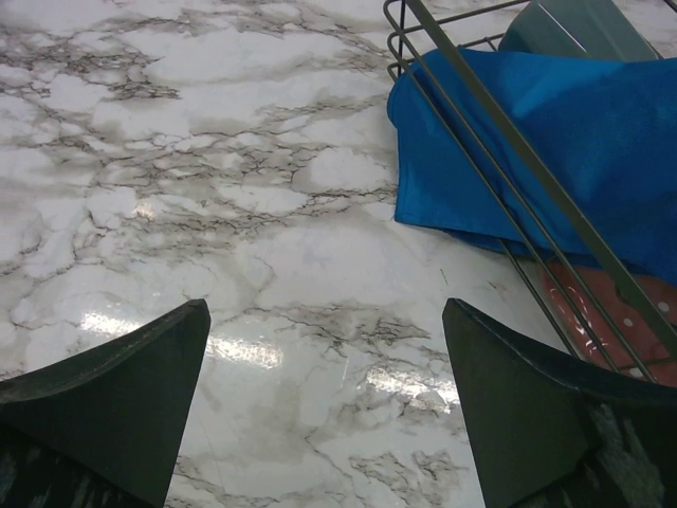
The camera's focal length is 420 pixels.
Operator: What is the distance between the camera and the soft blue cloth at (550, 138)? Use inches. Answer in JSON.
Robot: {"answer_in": 8.7}
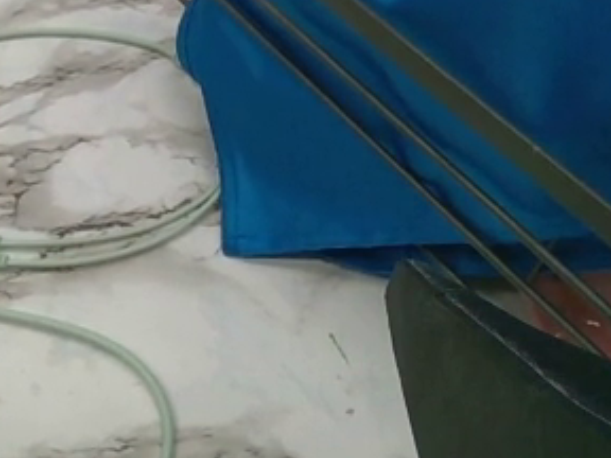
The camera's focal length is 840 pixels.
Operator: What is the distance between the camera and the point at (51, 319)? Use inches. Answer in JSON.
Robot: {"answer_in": 12.5}
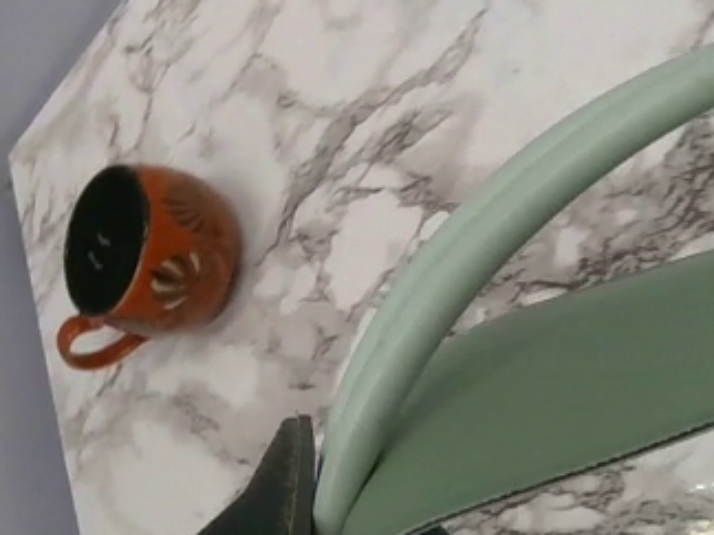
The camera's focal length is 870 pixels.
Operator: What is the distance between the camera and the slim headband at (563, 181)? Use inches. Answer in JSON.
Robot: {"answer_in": 3.9}
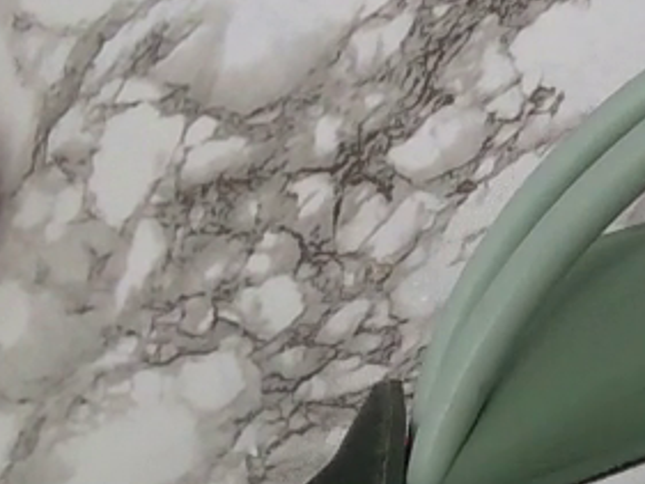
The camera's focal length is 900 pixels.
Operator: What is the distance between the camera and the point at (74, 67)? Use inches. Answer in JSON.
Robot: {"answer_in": 17.0}
